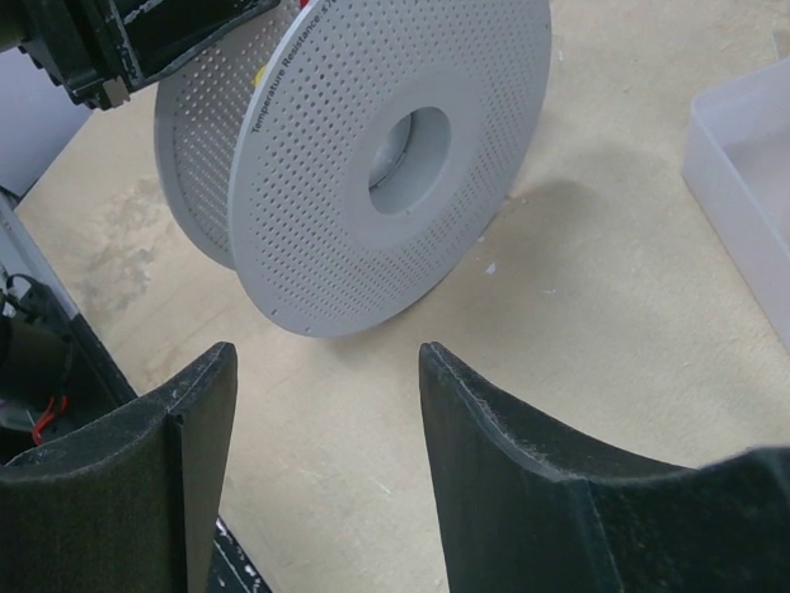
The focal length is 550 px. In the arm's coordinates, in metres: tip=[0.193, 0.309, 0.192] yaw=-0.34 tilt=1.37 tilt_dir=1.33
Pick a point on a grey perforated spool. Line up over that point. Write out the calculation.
Grey perforated spool: at (428, 52)
Spot straight below the gripper: (483, 457)
Offset right in the picture ≈ 0.031 m, ignoring height (the point only appears left of the landing spot because of the viewpoint)
Offset up in the picture ≈ 0.130 m
Picture right, in the arm's axes = (cos(yaw), sin(yaw)) = (cos(-0.34), sin(-0.34)) = (0.943, -0.333)
Picture up, in the arm's axes = (-sin(yaw), cos(yaw)) = (0.333, 0.943)
Move = offset right × picture right + offset up × picture up = 0.031 × (0.943, -0.333) + 0.130 × (0.333, 0.943) = (0.073, 0.112) m
Target = tip + move = (0.193, 0.309) + (0.073, 0.112) = (0.266, 0.421) m
Length of the move = √(0.073² + 0.112²) = 0.134 m
Lined up before the move (within 0.02 m)? 0.134 ≥ 0.02, so no
